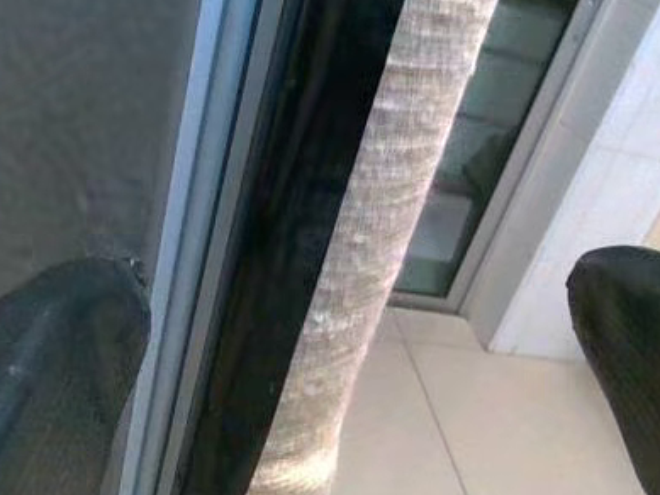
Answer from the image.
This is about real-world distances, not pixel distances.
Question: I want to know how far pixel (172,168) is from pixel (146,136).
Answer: ~1.2 cm

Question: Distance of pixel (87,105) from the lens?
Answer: ~8.7 cm

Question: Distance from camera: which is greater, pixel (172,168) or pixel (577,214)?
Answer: pixel (577,214)

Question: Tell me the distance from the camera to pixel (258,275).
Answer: ~10.0 cm

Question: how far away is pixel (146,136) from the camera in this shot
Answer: ~9.0 cm

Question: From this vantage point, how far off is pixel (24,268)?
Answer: ~9.8 cm

